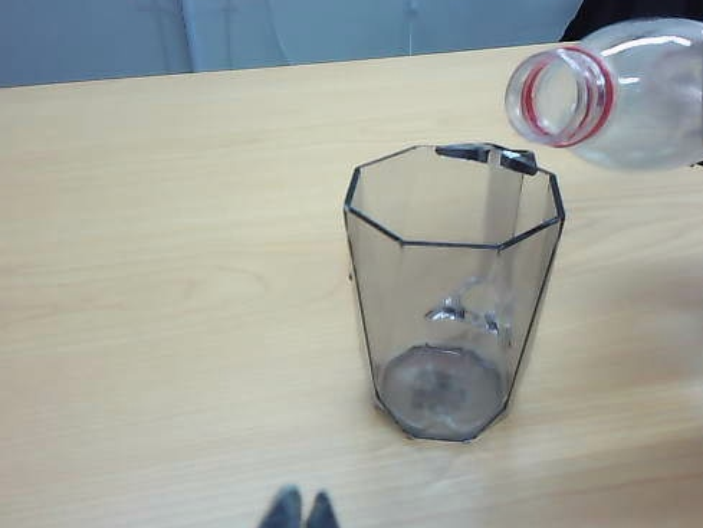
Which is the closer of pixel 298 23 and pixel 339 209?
pixel 339 209

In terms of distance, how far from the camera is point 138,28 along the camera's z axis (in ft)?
5.56

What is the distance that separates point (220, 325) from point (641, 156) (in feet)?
0.69

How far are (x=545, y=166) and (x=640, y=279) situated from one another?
14.3 centimetres

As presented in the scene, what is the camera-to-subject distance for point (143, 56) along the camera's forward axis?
173.6 cm

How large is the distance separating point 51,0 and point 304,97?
1.32 meters

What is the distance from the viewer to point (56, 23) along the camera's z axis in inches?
64.99

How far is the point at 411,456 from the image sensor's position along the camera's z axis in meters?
0.26

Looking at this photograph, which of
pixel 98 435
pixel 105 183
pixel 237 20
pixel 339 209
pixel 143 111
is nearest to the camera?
pixel 98 435

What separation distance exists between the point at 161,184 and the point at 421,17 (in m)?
1.52

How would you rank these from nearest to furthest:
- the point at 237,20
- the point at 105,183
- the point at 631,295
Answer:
the point at 631,295 → the point at 105,183 → the point at 237,20

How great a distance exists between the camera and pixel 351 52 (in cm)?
183.0

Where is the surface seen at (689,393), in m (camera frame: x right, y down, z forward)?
(0.150, 0.057, 0.287)

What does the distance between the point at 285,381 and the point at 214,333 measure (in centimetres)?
5.2

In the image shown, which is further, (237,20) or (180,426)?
(237,20)

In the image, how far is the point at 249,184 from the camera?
1.513 ft

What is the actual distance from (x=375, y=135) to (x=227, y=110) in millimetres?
143

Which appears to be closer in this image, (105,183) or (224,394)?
(224,394)

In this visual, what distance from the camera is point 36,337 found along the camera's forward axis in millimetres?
334

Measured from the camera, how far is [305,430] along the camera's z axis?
0.910 ft

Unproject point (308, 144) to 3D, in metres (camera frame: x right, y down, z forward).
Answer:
(-0.034, -0.094, 0.515)

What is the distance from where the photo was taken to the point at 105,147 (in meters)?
0.52

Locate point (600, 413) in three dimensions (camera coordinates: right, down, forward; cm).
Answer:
(10.7, 6.4, 28.0)
